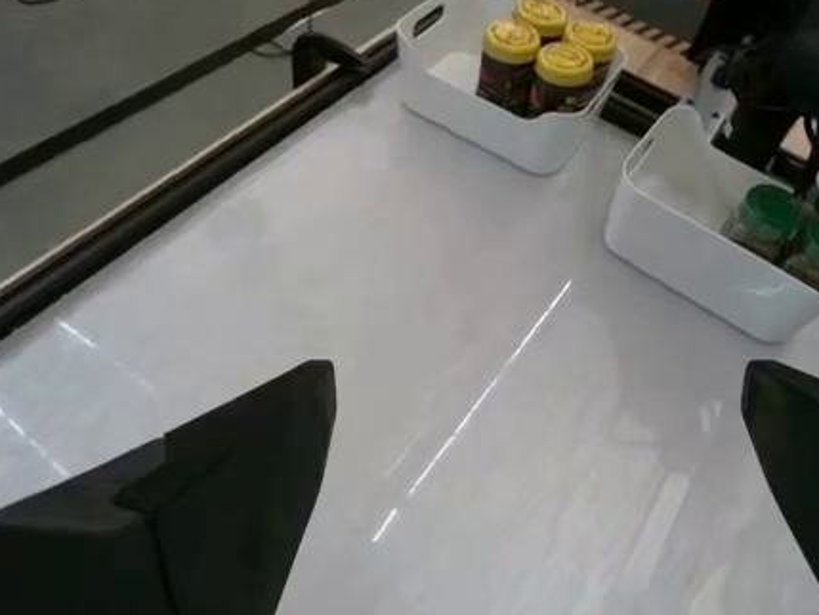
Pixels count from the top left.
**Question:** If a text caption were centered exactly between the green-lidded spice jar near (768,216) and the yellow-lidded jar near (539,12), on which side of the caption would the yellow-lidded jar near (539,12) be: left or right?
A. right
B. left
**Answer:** B

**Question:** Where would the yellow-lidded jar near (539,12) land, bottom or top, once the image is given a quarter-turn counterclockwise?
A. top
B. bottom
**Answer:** A

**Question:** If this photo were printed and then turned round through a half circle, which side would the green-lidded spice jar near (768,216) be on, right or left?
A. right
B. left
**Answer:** B

